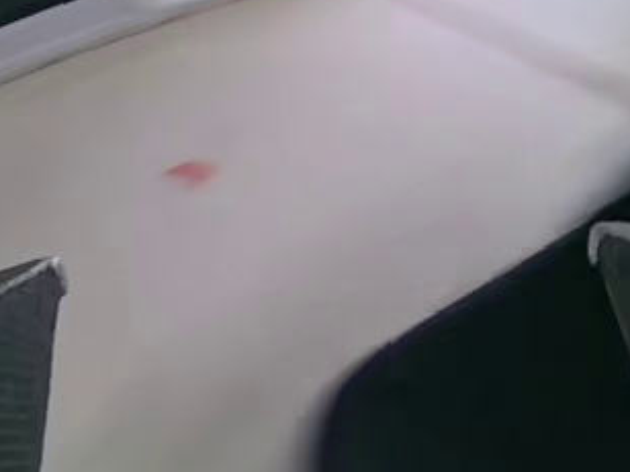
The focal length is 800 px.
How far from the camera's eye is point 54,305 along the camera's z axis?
0.330ft

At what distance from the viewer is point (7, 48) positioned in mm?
290

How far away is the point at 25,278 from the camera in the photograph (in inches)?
3.47

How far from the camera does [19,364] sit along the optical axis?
0.08 m

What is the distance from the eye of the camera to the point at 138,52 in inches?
11.98

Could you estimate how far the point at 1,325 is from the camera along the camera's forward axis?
0.08m

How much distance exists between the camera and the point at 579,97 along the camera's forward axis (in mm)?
293
